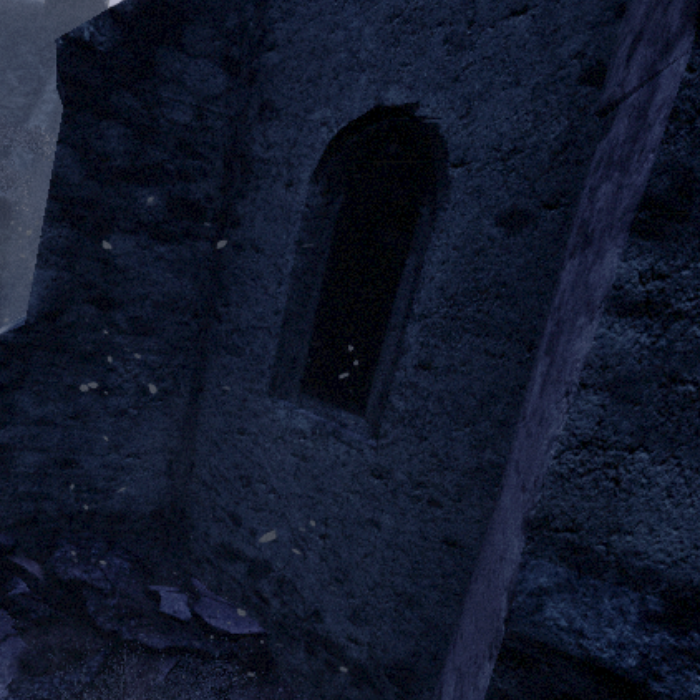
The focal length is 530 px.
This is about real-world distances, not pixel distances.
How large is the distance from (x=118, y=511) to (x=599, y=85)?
4.12m

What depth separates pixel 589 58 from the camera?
2604 millimetres

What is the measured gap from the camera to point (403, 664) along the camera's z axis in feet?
9.72

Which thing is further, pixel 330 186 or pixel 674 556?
pixel 330 186

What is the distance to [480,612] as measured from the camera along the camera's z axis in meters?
2.10

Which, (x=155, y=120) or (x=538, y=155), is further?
(x=155, y=120)

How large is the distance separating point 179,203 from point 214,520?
2.40 metres

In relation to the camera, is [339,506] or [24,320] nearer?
[339,506]

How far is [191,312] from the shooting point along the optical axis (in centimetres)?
403

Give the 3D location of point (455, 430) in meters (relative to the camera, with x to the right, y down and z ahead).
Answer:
(0.56, 0.45, 2.87)

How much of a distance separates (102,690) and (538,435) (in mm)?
3008

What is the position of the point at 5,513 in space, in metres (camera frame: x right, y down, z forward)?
(-2.50, 1.19, 3.62)

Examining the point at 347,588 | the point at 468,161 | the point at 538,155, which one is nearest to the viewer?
the point at 538,155

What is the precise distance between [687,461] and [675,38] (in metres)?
1.20

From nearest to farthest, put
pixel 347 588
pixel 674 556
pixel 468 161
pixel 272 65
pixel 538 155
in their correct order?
pixel 674 556 < pixel 538 155 < pixel 468 161 < pixel 347 588 < pixel 272 65

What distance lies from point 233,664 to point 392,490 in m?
1.79

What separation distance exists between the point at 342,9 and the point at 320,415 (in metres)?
2.54

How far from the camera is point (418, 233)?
10.7 ft

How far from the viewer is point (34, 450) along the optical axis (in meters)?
3.65

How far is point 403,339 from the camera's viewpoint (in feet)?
10.2

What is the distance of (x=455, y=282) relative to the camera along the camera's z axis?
9.60ft

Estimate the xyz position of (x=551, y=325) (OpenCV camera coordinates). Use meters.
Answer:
(0.85, -0.09, 2.32)

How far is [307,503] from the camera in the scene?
3472 millimetres
